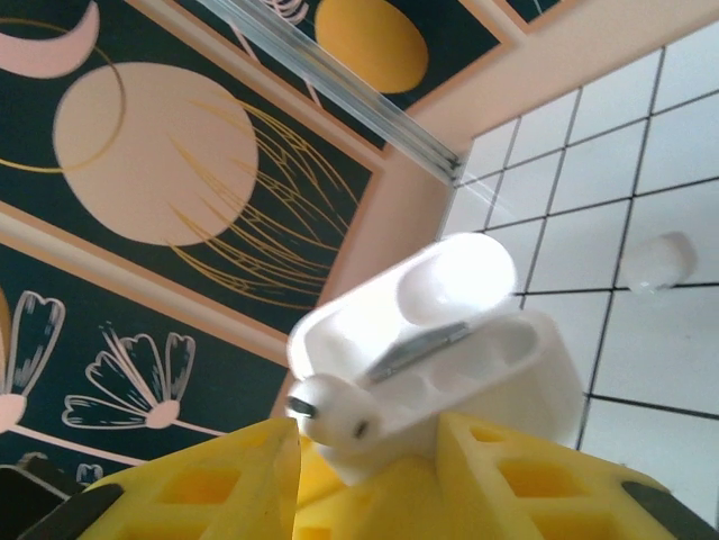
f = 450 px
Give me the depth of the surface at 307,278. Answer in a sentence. The distance from the camera to the surface at 307,278 comes out to 67.8 centimeters.
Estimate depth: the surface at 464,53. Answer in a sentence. The estimated depth of the surface at 464,53 from the camera is 60.3 centimeters.
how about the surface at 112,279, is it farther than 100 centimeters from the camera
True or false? False
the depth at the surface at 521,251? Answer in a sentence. The surface at 521,251 has a depth from the camera of 52.5 centimeters.
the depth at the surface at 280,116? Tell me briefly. The depth of the surface at 280,116 is 68.3 centimeters.
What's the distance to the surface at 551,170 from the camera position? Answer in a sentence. In camera coordinates, the surface at 551,170 has a depth of 54.8 centimeters.
